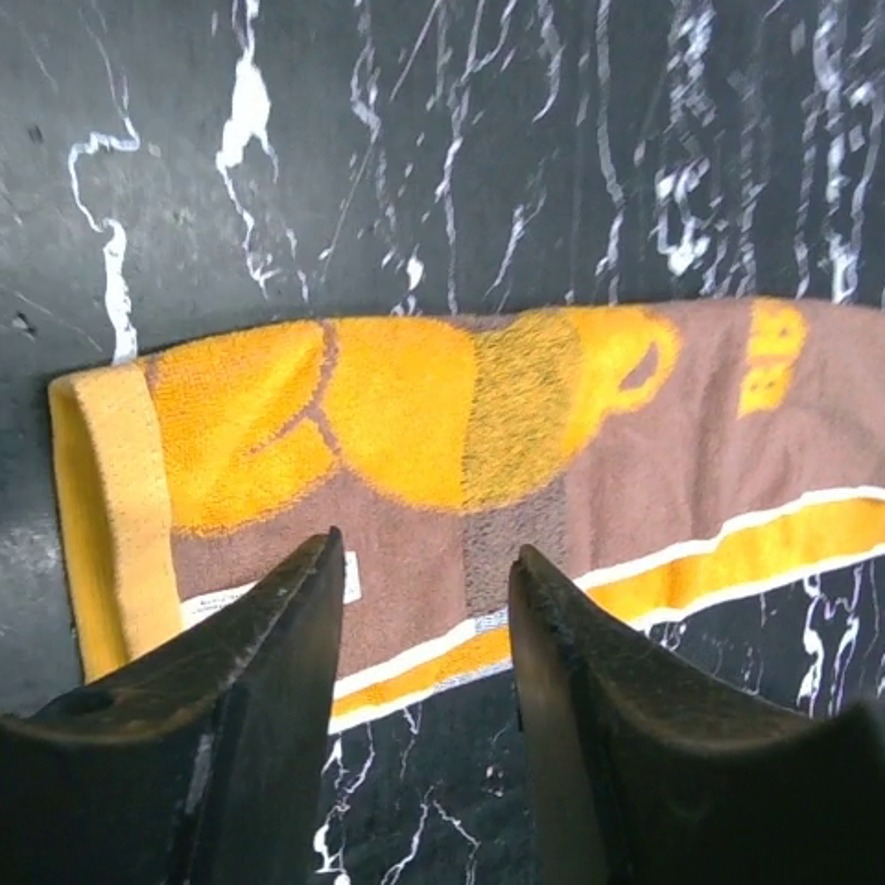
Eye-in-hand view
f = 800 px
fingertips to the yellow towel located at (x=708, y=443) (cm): 23
